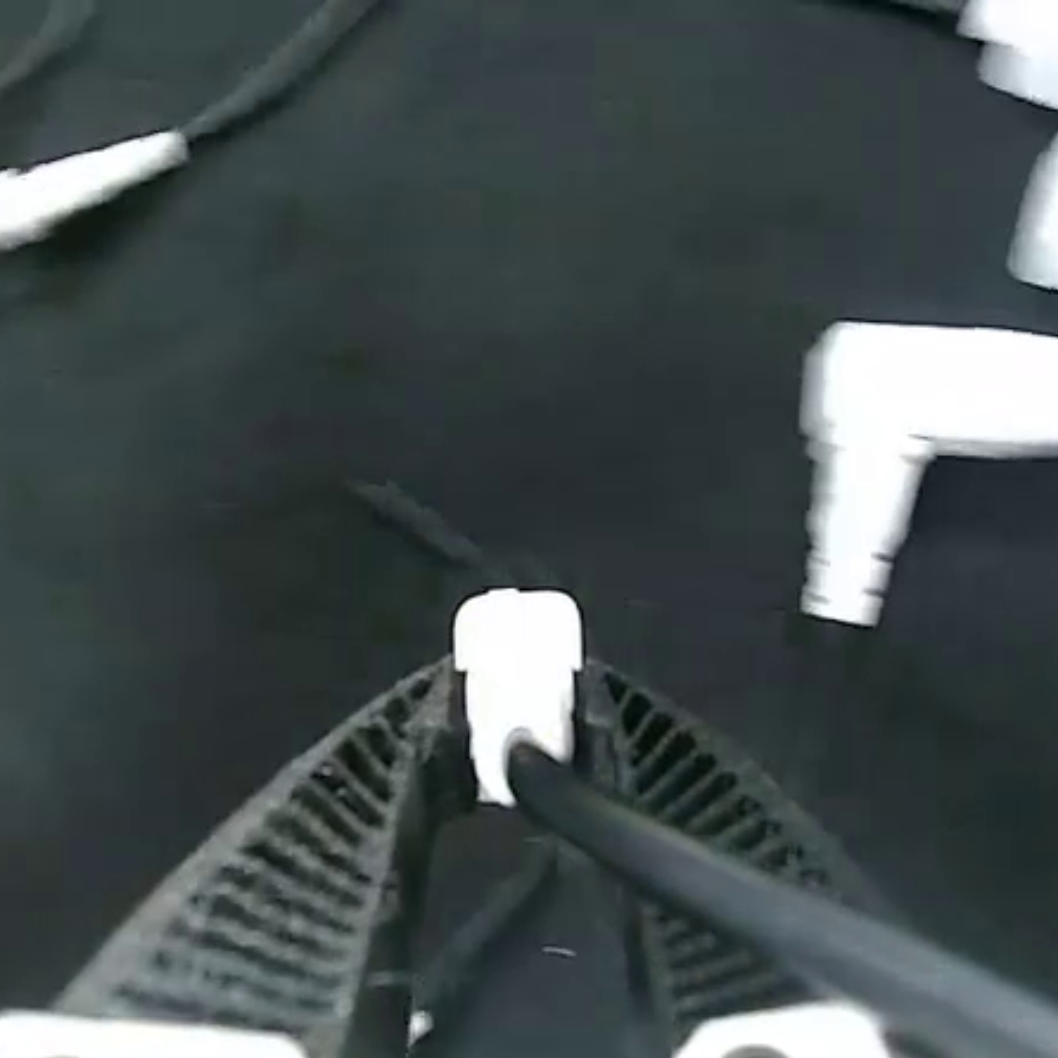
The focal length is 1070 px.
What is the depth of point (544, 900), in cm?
21.7
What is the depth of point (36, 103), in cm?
25.0
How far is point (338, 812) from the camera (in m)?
0.104
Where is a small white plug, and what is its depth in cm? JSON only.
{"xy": [518, 641], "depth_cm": 12.8}
